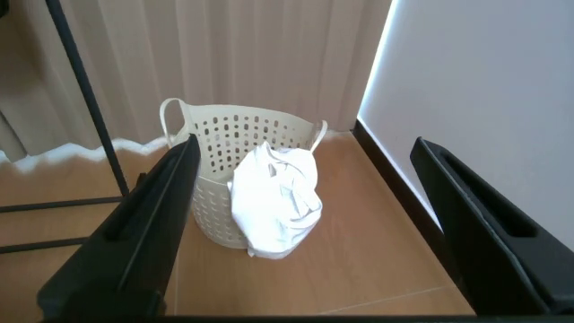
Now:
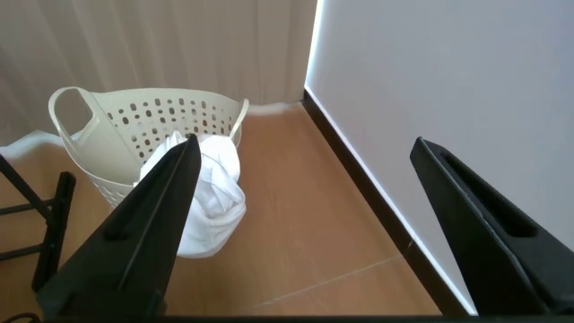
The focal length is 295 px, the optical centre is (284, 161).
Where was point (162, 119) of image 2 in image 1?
[236, 134]
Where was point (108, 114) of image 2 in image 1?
[195, 124]
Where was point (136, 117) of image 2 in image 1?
[216, 129]
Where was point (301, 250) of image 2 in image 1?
[355, 267]
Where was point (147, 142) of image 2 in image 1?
[219, 153]
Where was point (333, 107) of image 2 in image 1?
[386, 137]
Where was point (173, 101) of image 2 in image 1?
[249, 118]
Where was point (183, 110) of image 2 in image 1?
[256, 127]
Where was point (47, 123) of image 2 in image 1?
[130, 129]
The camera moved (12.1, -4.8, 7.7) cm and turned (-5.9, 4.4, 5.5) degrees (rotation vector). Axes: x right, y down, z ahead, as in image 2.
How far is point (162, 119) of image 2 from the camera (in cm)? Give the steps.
Same point in image 1: (236, 134)
Lens distortion: small
With the camera's turn undone = (236, 134) rotated by (5.9, -4.4, -5.5) degrees = (208, 108)
Disparity in x = 208 - 162 = 46 px
Pixels from centre = 208 - 284 = -76 px
Depth = (focal length * move right - pixels from centre * move ahead) / disparity = (295 * 12.1 - (-76) * 7.7) / 46 = (3569.5 - (-585.2)) / 46 = 4154.7 / 46 = 90.3 cm
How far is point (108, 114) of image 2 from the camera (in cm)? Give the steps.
Same point in image 1: (195, 124)
Lens distortion: small
With the camera's turn undone = (195, 124) rotated by (5.9, -4.4, -5.5) degrees = (163, 101)
Disparity in x = 163 - 108 = 55 px
Pixels from centre = 163 - 284 = -121 px
Depth = (focal length * move right - pixels from centre * move ahead) / disparity = (295 * 12.1 - (-121) * 7.7) / 55 = (3569.5 - (-931.7)) / 55 = 4501.2 / 55 = 81.8 cm
